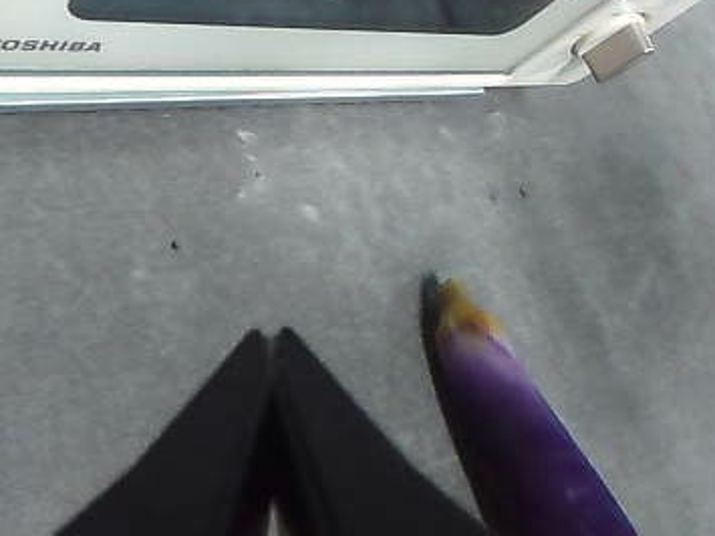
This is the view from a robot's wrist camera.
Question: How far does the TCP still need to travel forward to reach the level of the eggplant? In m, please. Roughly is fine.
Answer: Counting only the direction the gripper points, the eggplant is ahead of the jaw tips by 0.18 m.

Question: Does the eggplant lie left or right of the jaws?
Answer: To center on the eggplant, the arm must translate right.

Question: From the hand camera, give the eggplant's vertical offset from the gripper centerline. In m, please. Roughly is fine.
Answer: In the eye-in-hand camera, the up/down gap between the gripper's aim and the eggplant is 0.19 m down.

